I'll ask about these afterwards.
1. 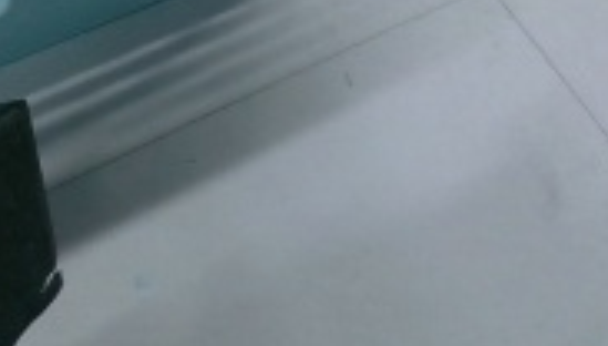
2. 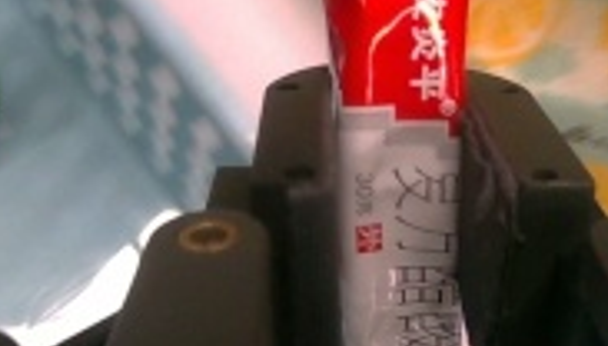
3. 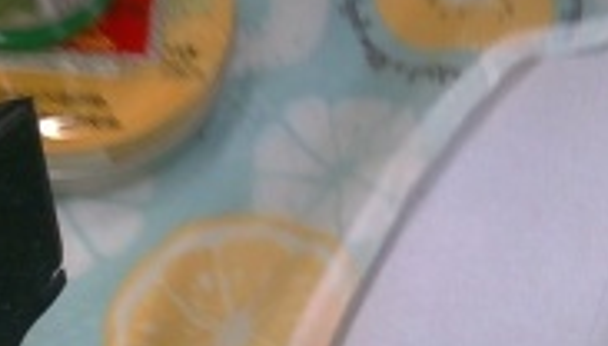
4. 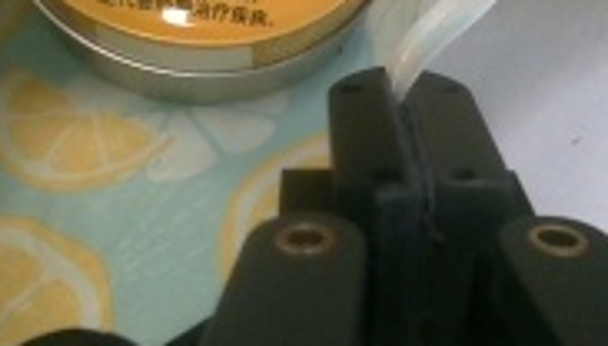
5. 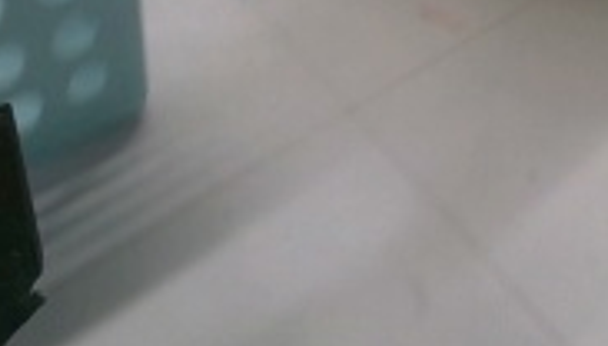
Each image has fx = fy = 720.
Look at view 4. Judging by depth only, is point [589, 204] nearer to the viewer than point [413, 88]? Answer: No
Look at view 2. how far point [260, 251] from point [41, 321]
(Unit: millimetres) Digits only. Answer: 155
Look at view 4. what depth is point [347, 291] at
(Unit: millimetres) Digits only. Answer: 71
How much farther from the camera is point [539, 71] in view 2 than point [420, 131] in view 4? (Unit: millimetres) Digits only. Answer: 118
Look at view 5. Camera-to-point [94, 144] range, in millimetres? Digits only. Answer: 173
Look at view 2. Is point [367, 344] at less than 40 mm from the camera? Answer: No
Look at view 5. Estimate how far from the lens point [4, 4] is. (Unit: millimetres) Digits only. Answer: 123
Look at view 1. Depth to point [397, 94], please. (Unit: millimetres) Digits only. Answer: 151
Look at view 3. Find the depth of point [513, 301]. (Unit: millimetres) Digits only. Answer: 158
